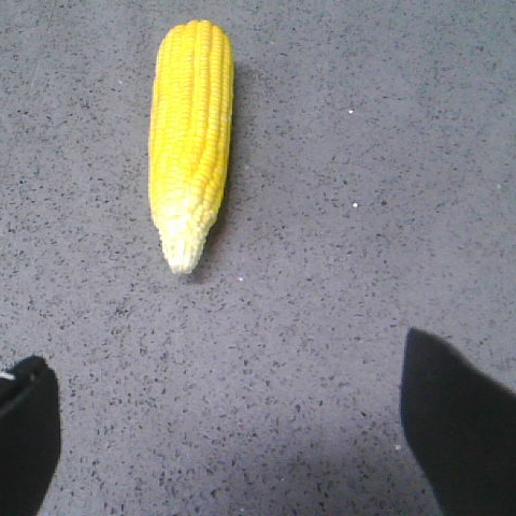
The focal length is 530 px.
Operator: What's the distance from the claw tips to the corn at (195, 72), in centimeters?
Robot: 24.9 cm
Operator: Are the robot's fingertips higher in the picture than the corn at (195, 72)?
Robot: no
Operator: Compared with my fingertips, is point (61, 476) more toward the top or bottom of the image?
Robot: bottom
